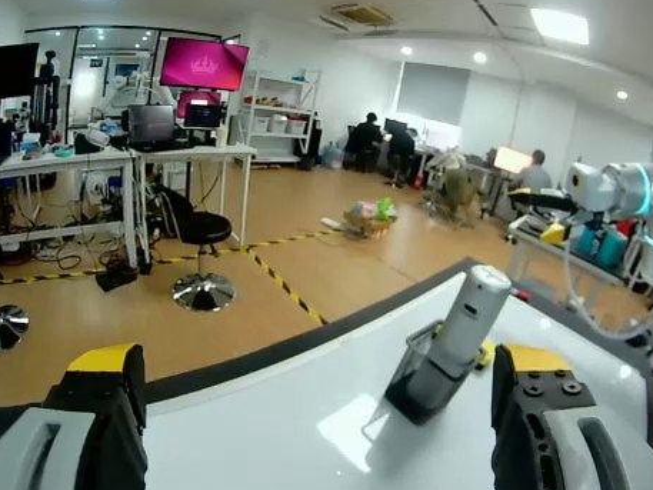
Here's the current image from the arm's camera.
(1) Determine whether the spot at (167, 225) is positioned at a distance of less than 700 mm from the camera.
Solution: No.
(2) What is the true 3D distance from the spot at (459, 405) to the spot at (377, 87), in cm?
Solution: 598.4 cm
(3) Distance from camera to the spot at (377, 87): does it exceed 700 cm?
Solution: No.
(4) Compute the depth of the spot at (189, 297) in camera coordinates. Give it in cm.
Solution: The camera is 154.1 cm from the spot at (189, 297).
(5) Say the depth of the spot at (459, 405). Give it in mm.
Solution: Looks like 341 mm.
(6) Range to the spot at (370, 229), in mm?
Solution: About 2744 mm from the camera.
